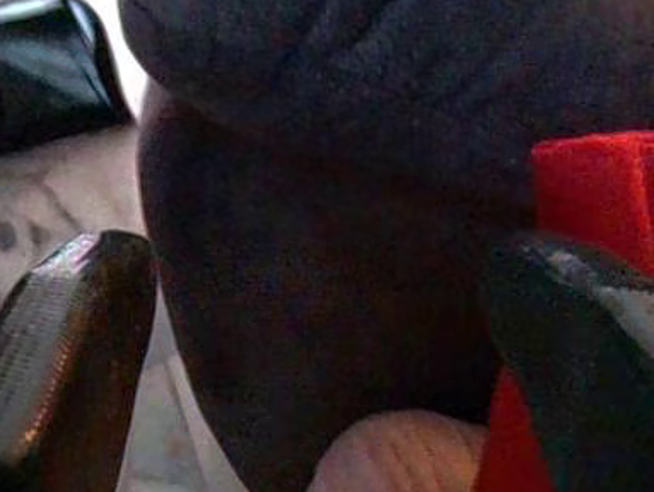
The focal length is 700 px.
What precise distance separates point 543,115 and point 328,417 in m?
0.243

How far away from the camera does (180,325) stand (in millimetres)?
378

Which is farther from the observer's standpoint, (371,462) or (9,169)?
(9,169)

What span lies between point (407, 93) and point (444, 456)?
208 mm

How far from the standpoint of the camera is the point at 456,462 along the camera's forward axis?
0.348 meters

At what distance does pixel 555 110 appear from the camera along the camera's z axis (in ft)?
0.702

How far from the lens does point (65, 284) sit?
75 mm

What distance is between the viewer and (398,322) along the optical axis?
1.114 feet

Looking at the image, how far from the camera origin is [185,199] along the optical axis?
11.56 inches

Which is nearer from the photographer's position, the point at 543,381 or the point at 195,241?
the point at 543,381

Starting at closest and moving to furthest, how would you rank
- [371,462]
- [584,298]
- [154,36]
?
[584,298], [154,36], [371,462]

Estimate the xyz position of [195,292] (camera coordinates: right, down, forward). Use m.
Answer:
(-0.067, 0.023, 0.347)

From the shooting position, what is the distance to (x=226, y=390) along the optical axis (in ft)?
1.341

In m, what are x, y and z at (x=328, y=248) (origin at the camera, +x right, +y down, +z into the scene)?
(0.000, 0.001, 0.306)

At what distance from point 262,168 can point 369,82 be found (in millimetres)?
80

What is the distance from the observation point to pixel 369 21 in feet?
0.648

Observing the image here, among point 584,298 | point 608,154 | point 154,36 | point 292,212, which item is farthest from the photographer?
point 292,212

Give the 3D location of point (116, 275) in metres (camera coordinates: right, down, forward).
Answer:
(-0.025, 0.004, 0.082)

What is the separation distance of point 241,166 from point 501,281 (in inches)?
7.34

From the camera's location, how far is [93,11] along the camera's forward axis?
83.8cm

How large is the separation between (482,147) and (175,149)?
12.5 cm

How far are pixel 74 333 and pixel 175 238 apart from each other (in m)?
0.254

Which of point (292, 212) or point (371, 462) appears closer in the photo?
point (292, 212)
